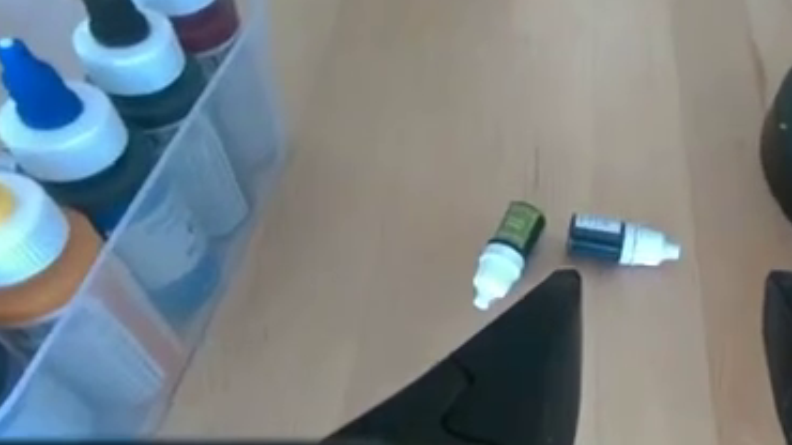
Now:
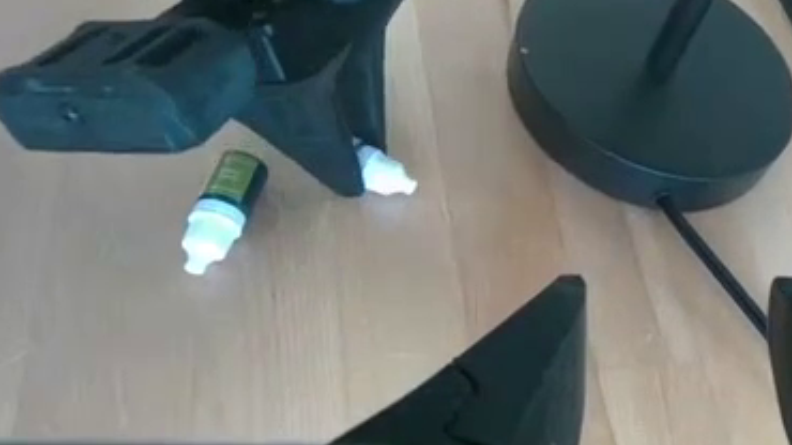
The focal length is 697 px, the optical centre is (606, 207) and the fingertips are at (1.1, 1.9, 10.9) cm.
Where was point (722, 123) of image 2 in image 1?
out of view
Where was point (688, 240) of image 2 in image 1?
out of view
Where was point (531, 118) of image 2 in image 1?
[785, 195]
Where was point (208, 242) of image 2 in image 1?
[494, 281]
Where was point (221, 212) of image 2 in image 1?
[506, 256]
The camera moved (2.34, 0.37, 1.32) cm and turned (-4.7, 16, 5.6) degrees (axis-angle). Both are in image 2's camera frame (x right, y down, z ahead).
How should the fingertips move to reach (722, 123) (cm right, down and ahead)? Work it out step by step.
Match in image 1: out of view, so can't triangulate
Depth by eye: about 34.2 cm
Right of the camera = (x - centre x) * depth / focal length = (722 - 606) * 34.2 / 697 = 5.7 cm
Down from the camera = (y - centre y) * depth / focal length = (123 - 207) * 34.2 / 697 = -4.1 cm
Offset = (right, down, depth) - fingertips = (5.7, -4.1, 34.2) - (1.1, 1.9, 10.9) = (4.6, -6.0, 23.3) cm
Between the fingers? no
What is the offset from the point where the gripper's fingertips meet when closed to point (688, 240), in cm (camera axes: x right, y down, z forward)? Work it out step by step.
Match in image 1: out of view, so can't triangulate
Depth by eye: about 31.7 cm
Right of the camera = (x - centre x) * depth / focal length = (688 - 606) * 31.7 / 697 = 3.7 cm
Down from the camera = (y - centre y) * depth / focal length = (240 - 207) * 31.7 / 697 = 1.5 cm
Offset = (right, down, depth) - fingertips = (3.7, 1.5, 31.7) - (1.1, 1.9, 10.9) = (2.6, -0.4, 20.8) cm
Between the fingers? no
